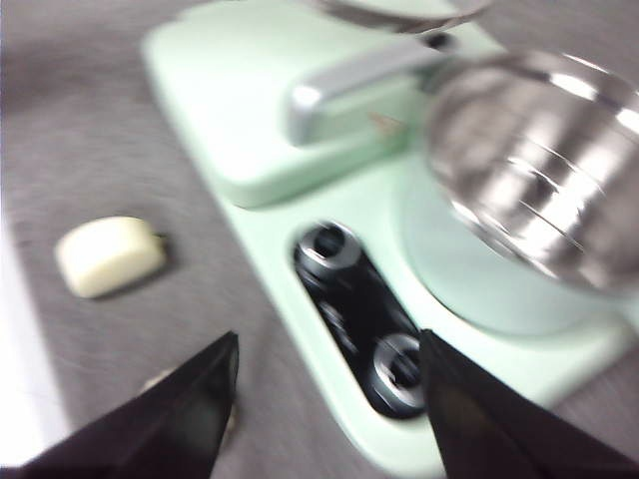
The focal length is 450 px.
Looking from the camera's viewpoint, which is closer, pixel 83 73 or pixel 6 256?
pixel 6 256

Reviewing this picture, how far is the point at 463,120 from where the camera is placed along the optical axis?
0.286 meters

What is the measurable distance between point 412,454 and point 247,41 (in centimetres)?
30.4

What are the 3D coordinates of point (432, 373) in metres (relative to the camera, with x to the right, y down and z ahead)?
(0.025, 0.032, 0.106)

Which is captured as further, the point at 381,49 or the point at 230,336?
the point at 381,49

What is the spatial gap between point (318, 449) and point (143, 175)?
0.257m

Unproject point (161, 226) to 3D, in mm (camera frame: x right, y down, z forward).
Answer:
(-132, -10, 360)

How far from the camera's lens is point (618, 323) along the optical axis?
29.1 cm

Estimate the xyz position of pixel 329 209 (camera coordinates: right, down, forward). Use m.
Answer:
(0.002, -0.020, 0.314)

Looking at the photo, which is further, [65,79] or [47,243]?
[65,79]

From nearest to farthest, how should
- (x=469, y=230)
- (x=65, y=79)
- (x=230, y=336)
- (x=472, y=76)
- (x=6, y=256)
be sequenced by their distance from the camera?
1. (x=230, y=336)
2. (x=469, y=230)
3. (x=472, y=76)
4. (x=6, y=256)
5. (x=65, y=79)

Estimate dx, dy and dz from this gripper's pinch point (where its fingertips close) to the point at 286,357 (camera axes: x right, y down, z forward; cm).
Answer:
(-3.0, 5.5, 19.3)

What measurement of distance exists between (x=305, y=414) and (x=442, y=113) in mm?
211

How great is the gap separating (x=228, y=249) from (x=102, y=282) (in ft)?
0.296

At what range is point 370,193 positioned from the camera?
0.323 meters

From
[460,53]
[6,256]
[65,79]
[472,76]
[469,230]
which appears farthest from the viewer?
[65,79]

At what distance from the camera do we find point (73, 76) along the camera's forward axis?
42.5cm

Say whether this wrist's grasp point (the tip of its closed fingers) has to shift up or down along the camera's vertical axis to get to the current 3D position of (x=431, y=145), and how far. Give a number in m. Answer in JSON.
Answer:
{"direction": "up", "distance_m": 0.080}

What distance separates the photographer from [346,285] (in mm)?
285

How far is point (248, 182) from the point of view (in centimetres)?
28.8

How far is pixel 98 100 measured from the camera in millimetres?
413

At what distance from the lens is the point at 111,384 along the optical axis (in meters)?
0.299

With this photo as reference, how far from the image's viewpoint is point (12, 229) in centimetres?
34.7

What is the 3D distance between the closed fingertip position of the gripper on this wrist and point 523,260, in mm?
128

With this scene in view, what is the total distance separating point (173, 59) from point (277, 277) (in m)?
0.181

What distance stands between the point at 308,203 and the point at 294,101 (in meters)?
0.071

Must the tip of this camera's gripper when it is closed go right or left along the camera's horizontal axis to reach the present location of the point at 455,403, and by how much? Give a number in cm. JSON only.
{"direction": "right", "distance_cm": 2.6}
